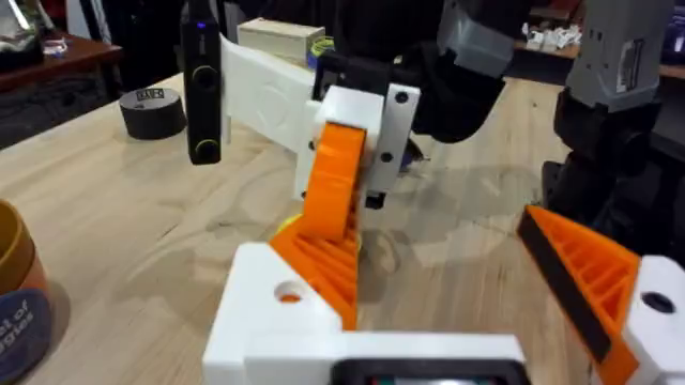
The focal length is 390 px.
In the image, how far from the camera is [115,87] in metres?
2.596

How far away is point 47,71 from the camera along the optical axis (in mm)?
1116

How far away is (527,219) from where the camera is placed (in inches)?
7.85

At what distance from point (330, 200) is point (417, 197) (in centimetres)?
34.5

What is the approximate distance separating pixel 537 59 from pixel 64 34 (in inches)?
72.56

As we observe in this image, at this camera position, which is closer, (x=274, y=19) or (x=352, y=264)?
(x=352, y=264)

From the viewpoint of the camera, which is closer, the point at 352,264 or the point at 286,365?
the point at 286,365

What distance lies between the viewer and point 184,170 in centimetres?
51.6

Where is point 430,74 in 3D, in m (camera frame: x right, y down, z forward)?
(0.074, -0.099, 0.315)

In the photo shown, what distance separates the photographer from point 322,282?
0.480ft

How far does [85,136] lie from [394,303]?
1.692 feet

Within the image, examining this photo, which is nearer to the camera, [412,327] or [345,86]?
[345,86]

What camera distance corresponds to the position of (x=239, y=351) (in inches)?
4.49

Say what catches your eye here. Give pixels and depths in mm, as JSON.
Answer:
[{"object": "orange-brown bucket", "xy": [16, 299], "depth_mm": 258}, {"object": "white holder", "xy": [257, 310], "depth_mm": 126}, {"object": "black tape roll", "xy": [150, 112], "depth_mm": 557}]

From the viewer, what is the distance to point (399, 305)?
0.354 m

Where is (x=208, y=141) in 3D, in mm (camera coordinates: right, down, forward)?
(-113, -47, 336)

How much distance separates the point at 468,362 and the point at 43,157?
0.608 metres

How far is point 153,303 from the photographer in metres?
0.344
